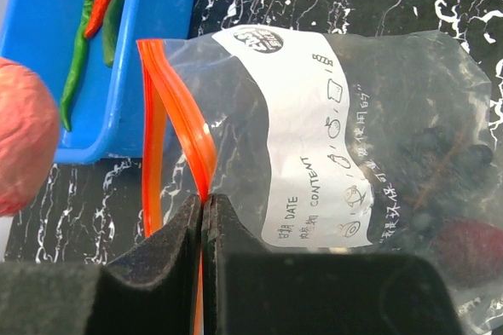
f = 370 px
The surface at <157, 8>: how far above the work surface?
0.077 meters.
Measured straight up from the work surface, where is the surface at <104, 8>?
0.019 meters.
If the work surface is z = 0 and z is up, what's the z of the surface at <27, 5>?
0.106 meters.
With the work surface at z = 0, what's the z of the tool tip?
0.235 meters.
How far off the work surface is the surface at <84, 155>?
0.126 meters.
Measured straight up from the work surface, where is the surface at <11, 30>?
0.120 meters.
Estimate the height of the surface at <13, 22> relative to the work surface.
0.119 meters.
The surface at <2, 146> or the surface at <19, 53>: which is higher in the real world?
The surface at <2, 146>.
